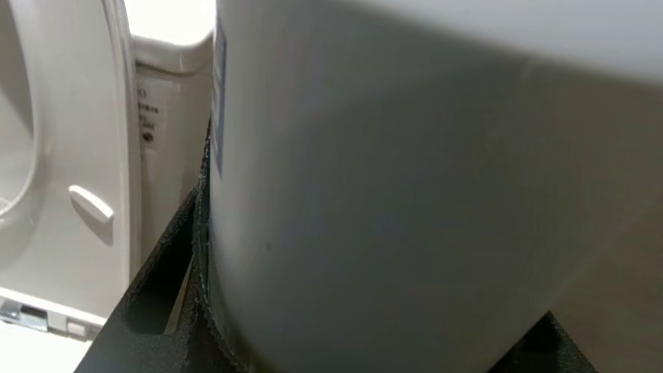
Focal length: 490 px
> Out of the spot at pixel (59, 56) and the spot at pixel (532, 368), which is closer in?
I'd say the spot at pixel (532, 368).
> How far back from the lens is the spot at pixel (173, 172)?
43.3 cm or so.
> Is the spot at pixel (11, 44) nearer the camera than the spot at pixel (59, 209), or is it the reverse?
Looks like the spot at pixel (11, 44).
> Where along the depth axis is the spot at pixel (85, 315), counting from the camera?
It's about 47.5 cm away.
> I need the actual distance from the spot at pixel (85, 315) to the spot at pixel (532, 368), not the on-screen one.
49.7 cm or so.
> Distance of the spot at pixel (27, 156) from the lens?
40.7 cm from the camera.
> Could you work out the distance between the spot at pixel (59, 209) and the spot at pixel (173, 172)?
Roughly 10.8 cm.
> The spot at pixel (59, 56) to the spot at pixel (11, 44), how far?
That's roughly 5.4 cm.
